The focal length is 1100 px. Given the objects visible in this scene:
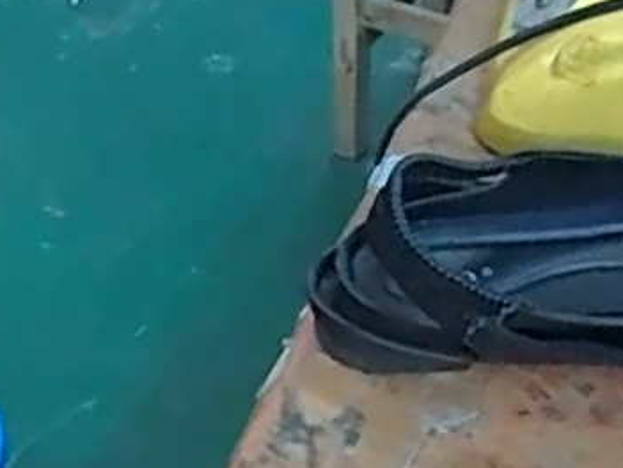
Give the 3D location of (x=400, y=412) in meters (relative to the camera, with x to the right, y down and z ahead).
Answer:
(0.035, 0.071, 0.437)

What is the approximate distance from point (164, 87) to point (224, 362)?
0.675 metres

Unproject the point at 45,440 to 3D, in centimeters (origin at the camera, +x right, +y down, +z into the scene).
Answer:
(-30.6, 24.0, 130.2)

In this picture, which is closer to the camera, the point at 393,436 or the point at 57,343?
the point at 393,436

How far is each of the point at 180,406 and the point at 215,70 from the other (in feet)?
2.431

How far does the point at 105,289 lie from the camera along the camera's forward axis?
149.1 centimetres

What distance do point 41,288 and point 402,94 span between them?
631 mm

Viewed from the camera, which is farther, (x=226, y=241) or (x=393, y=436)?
(x=226, y=241)

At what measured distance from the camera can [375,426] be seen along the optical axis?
1.418ft

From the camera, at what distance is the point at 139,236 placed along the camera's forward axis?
1569 millimetres

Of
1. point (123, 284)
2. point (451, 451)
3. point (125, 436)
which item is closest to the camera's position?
point (451, 451)

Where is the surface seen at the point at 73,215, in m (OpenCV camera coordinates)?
(-0.334, -0.026, 1.595)

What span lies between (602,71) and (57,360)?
40.18 inches

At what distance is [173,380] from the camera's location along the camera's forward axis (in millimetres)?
1343

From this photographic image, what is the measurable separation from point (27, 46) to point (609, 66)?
1.640 metres

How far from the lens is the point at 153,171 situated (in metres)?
1.739

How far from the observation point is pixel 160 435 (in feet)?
4.236

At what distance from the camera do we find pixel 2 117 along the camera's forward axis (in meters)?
1.884

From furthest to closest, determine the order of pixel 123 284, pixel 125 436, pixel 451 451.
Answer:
pixel 123 284 → pixel 125 436 → pixel 451 451

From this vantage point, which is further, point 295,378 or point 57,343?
point 57,343

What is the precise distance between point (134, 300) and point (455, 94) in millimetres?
949

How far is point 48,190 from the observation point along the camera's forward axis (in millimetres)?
1669

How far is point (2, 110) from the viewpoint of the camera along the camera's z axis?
1.901m
